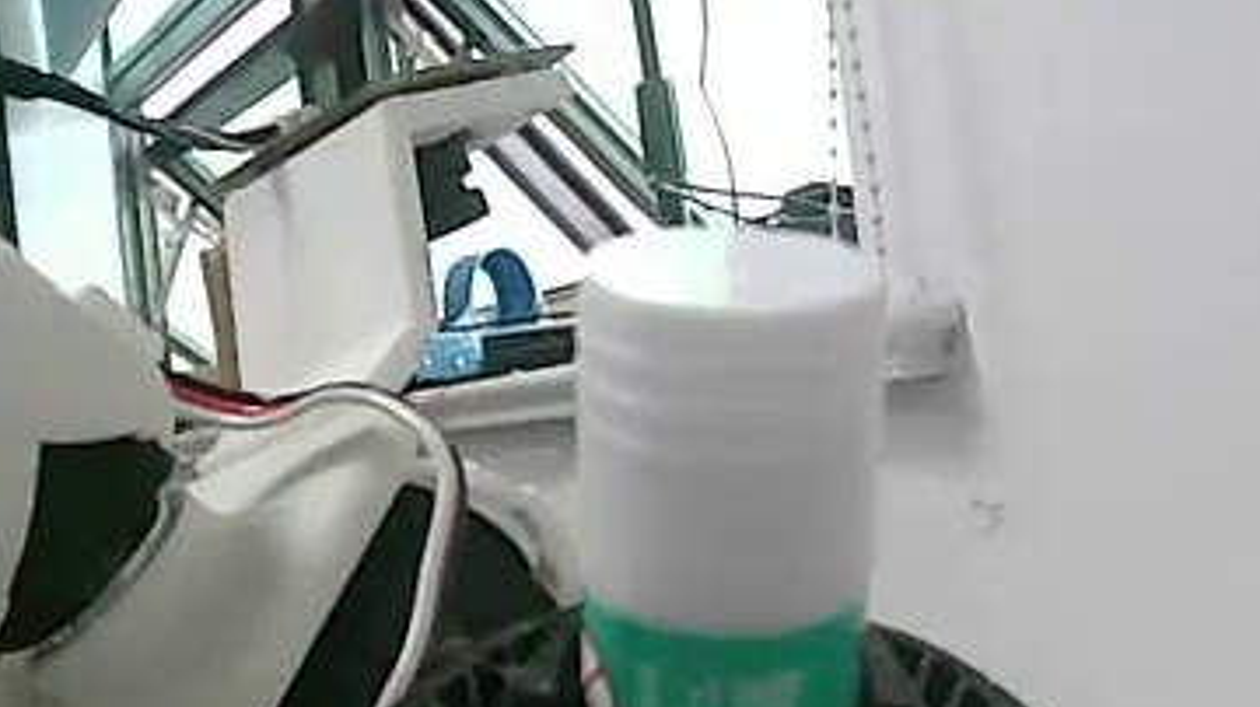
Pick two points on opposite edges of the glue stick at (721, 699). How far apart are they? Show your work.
Actual size ≈ 1.9 cm
Edge pixels: (607, 699), (859, 699)
Size in pixels = 859 − 607 = 252 px
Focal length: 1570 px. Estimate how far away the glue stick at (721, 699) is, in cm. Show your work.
Depth = focal length × actual size / size in pixels = 1570 × 1.9 / 252 = 11.8 cm
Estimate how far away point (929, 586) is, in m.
0.70
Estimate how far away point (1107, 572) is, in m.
0.61
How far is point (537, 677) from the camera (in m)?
0.12
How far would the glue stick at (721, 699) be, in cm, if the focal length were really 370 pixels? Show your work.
Depth = focal length × actual size / size in pixels = 370 × 1.9 / 252 = 2.8 cm
